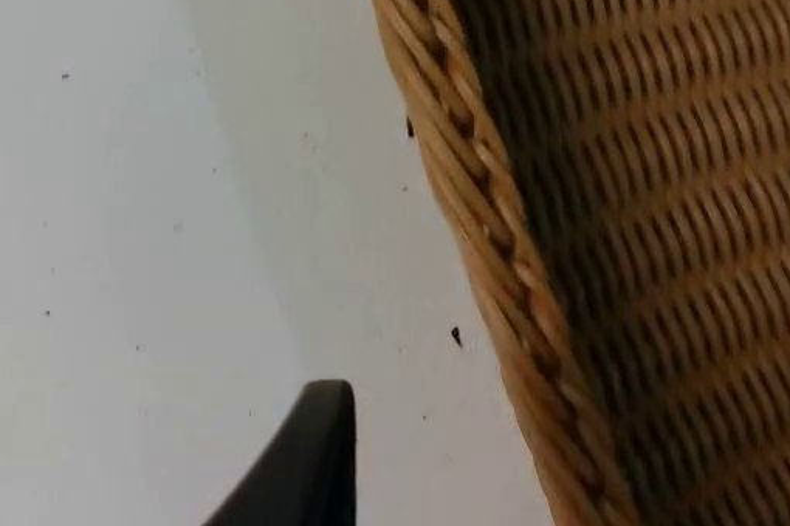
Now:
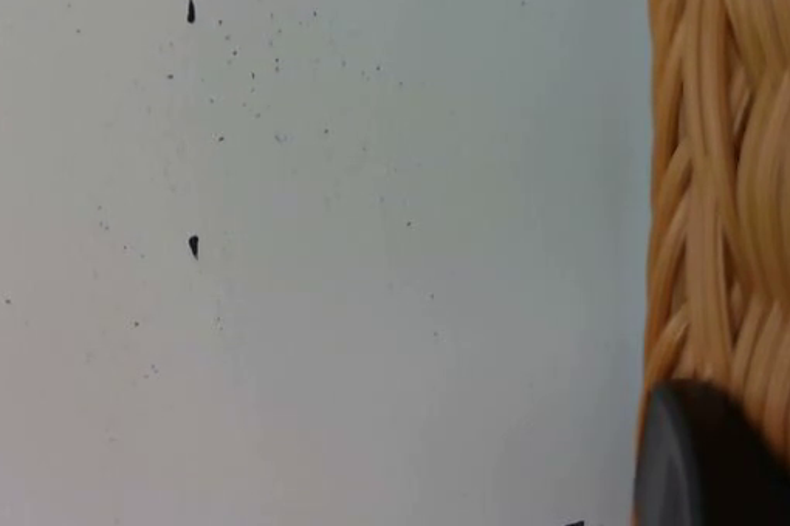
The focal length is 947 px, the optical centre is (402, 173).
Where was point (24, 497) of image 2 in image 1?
out of view
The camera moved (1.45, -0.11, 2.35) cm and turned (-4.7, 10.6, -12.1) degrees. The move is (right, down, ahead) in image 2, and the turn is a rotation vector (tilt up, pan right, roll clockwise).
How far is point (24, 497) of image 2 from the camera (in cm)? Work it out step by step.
In image 1: out of view, so can't triangulate
Estimated depth ≈ 20.8 cm
